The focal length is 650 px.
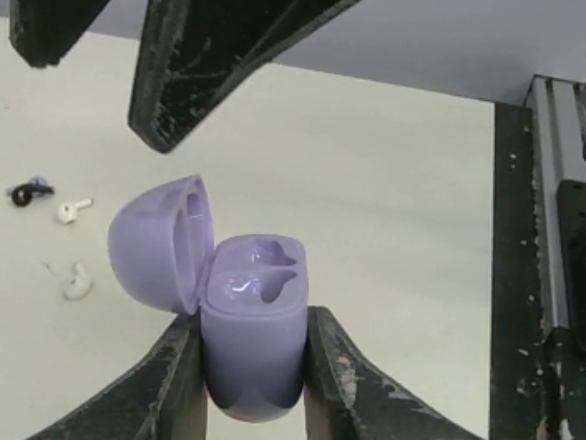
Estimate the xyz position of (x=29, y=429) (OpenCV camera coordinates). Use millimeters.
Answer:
(-148, 117, 352)

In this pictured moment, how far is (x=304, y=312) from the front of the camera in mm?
119

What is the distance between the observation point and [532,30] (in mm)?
707

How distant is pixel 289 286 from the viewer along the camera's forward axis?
12.4 cm

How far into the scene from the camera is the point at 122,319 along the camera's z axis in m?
0.42

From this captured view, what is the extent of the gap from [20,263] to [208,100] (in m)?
0.36

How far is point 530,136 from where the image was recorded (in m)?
0.66

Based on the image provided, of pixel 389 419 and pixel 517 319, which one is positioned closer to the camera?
pixel 389 419

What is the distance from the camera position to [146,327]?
41.6 cm

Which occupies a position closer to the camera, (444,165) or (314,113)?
(444,165)

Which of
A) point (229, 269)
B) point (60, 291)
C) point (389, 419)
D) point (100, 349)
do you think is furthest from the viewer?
point (60, 291)

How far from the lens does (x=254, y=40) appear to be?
14.7 cm

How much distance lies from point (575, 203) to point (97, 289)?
384mm

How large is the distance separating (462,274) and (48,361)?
11.54 inches

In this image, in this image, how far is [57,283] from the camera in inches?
17.28

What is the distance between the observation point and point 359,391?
3.74 inches

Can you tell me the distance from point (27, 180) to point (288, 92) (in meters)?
0.27

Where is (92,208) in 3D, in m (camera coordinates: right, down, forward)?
(-0.158, -0.009, 0.504)

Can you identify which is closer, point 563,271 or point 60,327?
point 60,327

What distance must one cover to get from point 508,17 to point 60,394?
58.8 centimetres

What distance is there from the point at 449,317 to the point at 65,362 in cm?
25.4

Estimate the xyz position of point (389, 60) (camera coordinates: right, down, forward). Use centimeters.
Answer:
(11.1, -18.5, 76.4)

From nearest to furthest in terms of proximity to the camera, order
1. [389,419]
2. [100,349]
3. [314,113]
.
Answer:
[389,419] → [100,349] → [314,113]
